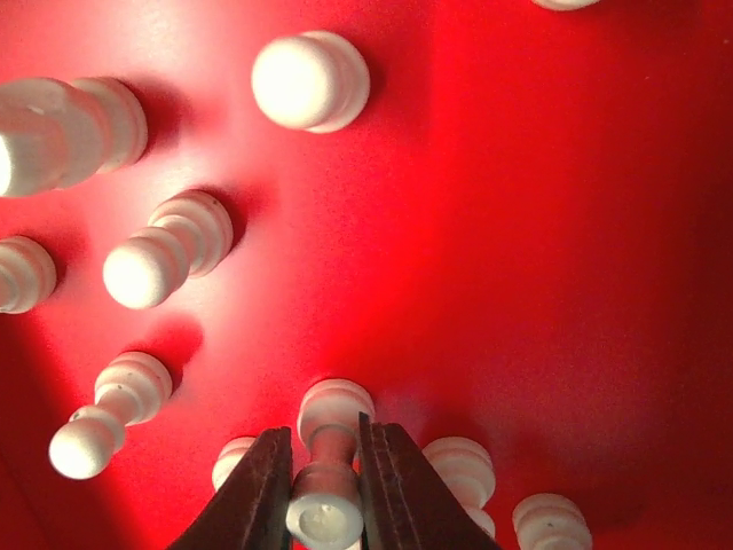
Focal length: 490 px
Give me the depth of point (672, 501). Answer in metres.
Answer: 0.11 metres
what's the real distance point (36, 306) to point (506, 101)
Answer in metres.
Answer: 0.11 metres
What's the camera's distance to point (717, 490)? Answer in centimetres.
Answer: 11 centimetres
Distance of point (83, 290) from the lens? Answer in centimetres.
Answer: 10 centimetres
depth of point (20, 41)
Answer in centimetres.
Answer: 8 centimetres
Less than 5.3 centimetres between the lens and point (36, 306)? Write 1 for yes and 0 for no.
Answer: 0
